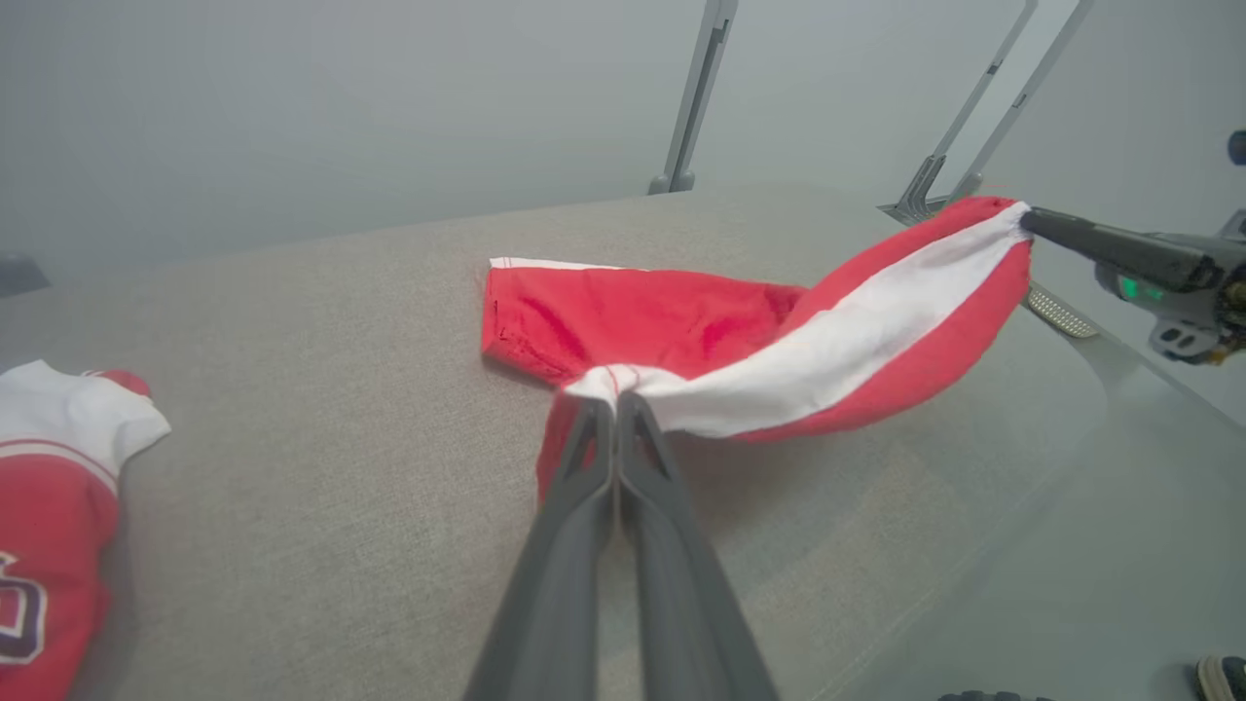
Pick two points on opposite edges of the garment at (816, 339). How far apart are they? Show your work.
True span ≈ 27.5 cm
Endpoints: (533, 375), (1008, 315)
Span in pixels = sqrt((1008 - 533)^2 + (375 - 315)^2) = 479 px
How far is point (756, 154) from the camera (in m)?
1.04
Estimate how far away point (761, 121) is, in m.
0.98
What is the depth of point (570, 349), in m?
0.36
